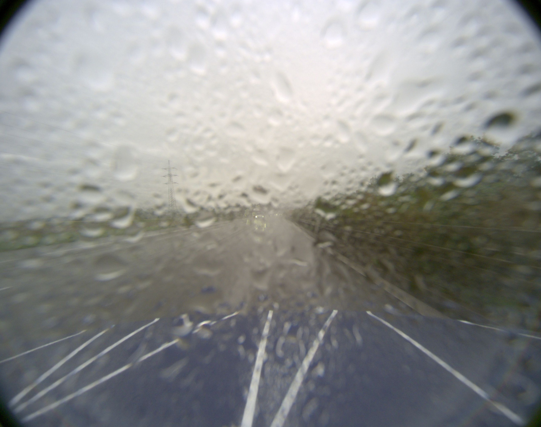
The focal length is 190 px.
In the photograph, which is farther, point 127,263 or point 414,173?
point 414,173

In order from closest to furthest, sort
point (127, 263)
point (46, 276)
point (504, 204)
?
point (504, 204) → point (46, 276) → point (127, 263)

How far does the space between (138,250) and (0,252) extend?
23.7 ft

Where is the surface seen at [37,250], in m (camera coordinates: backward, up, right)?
(-10.33, -1.91, -12.72)

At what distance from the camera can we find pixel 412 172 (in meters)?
44.8

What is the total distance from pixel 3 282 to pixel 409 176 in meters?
57.5

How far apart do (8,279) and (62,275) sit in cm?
125

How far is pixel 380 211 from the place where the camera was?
835 cm

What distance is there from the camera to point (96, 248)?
10710mm

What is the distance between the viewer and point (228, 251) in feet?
27.6

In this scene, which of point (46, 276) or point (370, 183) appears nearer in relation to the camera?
point (46, 276)

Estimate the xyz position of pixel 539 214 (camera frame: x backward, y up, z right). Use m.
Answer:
(-2.94, 0.01, 4.14)

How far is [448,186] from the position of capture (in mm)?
31466

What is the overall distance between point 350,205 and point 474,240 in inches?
286

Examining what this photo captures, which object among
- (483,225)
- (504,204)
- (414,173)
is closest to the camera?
(504,204)

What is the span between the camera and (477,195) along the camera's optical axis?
3459mm

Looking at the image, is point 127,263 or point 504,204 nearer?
point 504,204

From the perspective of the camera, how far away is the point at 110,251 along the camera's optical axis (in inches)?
363

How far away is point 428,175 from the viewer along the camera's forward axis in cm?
3529

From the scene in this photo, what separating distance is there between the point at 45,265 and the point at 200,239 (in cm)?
643

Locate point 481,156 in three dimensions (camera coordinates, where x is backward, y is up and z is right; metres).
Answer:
(-26.81, 8.32, 29.68)

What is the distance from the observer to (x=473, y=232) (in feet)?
12.3

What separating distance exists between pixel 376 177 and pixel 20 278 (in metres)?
64.0
